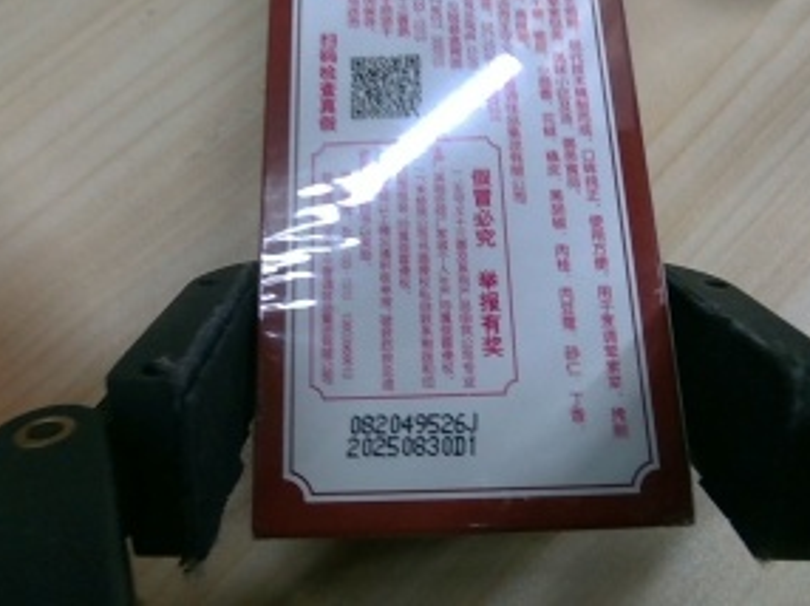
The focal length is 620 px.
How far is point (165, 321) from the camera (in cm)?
7.4
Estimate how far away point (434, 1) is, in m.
0.091
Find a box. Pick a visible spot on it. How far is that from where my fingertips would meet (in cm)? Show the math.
Where the fingertips would meet: at (451, 307), depth ≈ 11.4 cm
Box: at (468, 392), depth ≈ 7.8 cm
Forward = object depth - fingertip depth = 7.8 - 11.4 = -3.6 cm
Right of the fingertips ≈ -0.1 cm
Down from the fingertips ≈ 0.8 cm
Distance = sqrt(forward^2 + right^2 + down^2) = sqrt((-3.6)^2 + (-0.1)^2 + 0.8^2) = 3.7 cm
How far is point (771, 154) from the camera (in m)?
0.118
